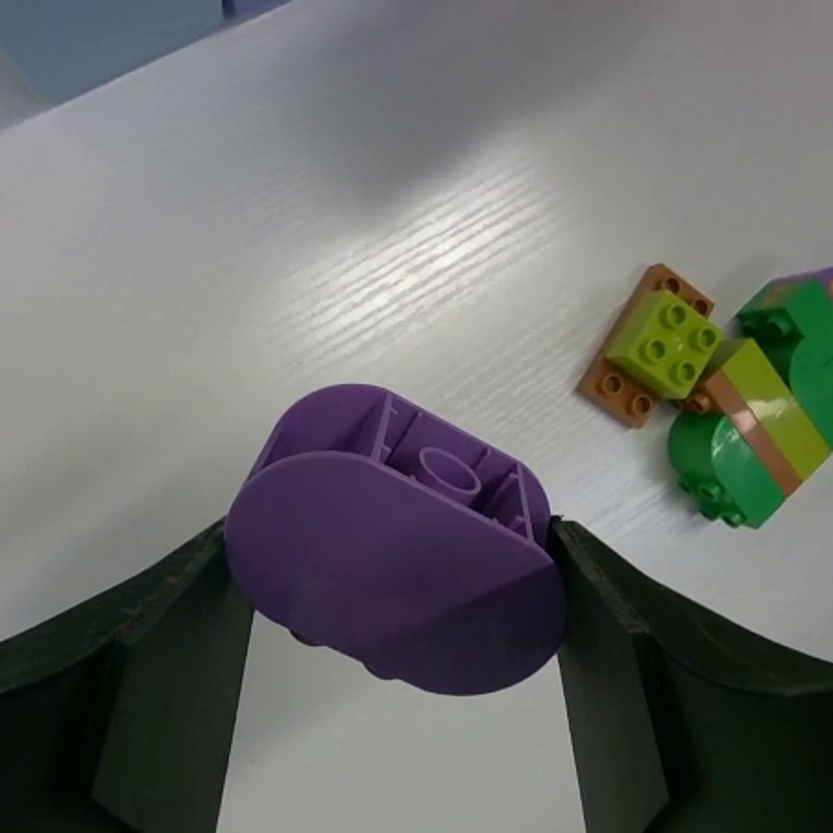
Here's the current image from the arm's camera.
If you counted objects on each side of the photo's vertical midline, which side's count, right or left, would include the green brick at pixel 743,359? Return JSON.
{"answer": "right"}
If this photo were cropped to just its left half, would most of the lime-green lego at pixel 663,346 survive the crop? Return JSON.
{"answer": "no"}
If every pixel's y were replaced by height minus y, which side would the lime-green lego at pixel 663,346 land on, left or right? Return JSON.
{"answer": "right"}
